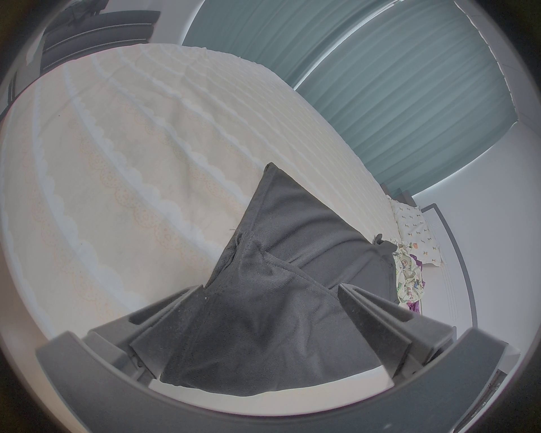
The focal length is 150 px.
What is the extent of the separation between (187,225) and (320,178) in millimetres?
314

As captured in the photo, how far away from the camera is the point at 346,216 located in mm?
343

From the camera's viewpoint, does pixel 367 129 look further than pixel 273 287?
Yes

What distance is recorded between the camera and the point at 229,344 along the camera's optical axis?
92 mm

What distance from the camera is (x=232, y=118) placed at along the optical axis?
0.782ft

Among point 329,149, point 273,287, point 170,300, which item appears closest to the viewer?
point 170,300

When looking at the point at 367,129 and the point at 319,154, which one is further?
the point at 367,129

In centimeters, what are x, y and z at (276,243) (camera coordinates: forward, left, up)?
(17.1, -0.8, -3.2)

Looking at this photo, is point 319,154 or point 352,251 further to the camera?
point 319,154

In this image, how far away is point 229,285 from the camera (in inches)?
4.62

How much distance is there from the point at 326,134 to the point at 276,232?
71.9cm

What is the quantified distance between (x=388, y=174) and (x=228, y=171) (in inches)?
74.43

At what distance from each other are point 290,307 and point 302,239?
91mm

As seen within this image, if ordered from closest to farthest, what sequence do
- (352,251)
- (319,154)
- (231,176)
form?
(231,176), (352,251), (319,154)

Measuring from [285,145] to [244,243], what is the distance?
257mm

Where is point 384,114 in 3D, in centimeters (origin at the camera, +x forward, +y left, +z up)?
(97.0, -107.5, 96.5)

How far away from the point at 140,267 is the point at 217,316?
72 mm

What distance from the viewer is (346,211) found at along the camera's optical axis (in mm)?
357

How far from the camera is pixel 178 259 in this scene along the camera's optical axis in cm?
10.7

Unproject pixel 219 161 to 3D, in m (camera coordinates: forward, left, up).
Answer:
(0.178, 0.066, 0.071)

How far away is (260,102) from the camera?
358mm

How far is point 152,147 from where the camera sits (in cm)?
12.8

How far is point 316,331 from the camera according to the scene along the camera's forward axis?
14.5 cm
